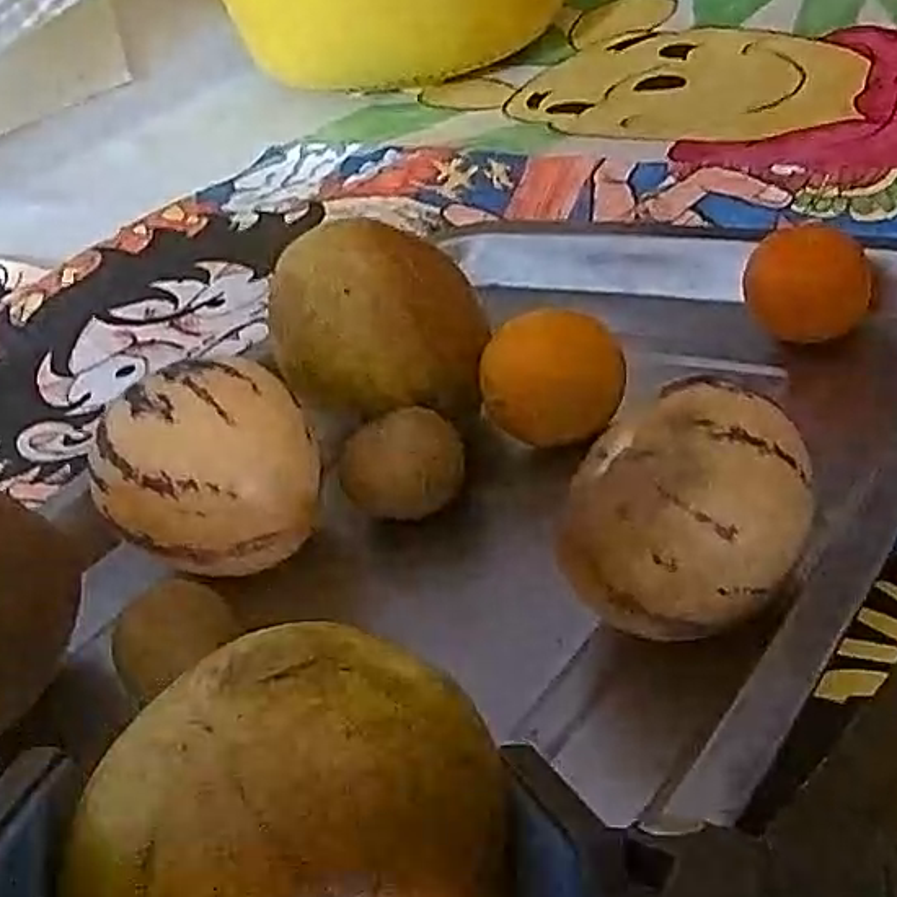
Question: Horizontally speaking, is the small tan round fruit at (397, 465) between the striped melon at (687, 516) and the left edge of the image?
Answer: Yes.

Question: Would a left-to-right scan of this photo reach the small tan round fruit at (397, 465) before the striped melon?
Answer: Yes.

